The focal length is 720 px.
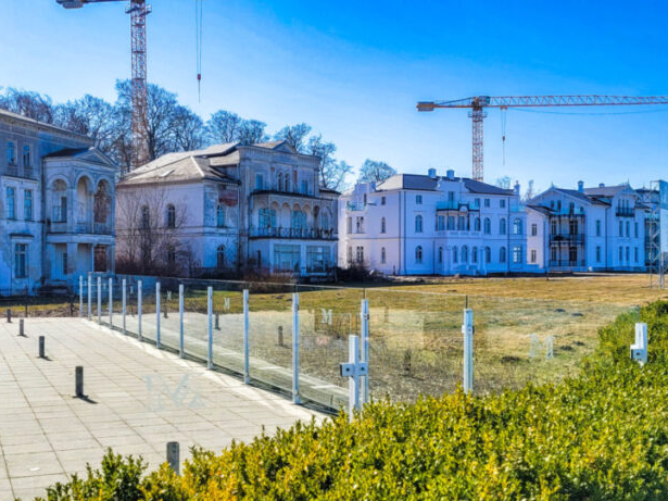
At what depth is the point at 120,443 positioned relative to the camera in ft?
27.4

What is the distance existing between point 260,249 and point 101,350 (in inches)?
1384

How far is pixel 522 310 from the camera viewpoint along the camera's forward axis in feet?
24.2

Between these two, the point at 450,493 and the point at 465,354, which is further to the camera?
the point at 465,354

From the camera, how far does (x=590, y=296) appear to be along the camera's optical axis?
36.1 meters

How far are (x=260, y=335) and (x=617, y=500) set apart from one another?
9.29 metres

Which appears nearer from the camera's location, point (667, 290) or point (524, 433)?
point (524, 433)

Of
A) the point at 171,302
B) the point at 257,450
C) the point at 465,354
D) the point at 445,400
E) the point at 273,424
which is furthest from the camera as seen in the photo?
the point at 171,302

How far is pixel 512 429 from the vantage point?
4131mm

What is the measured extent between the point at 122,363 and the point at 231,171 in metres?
38.0

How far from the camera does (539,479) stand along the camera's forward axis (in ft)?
10.6

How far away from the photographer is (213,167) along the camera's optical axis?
51417mm

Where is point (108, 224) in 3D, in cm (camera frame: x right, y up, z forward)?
(-1381, 160, 4365)

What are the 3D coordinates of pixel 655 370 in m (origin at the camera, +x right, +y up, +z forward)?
(2.58, -0.96, 5.77)

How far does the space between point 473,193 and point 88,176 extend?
135 feet

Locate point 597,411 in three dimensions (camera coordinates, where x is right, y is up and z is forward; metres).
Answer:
(1.66, -1.01, 4.52)

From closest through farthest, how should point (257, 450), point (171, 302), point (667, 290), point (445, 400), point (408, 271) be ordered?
point (257, 450) → point (445, 400) → point (171, 302) → point (667, 290) → point (408, 271)

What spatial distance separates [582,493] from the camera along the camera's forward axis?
3.30 m

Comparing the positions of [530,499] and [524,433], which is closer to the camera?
[530,499]

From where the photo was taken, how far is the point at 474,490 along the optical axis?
3029mm

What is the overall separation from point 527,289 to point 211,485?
41.2m

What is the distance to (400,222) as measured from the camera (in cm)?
6694

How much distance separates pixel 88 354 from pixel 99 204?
30354 mm
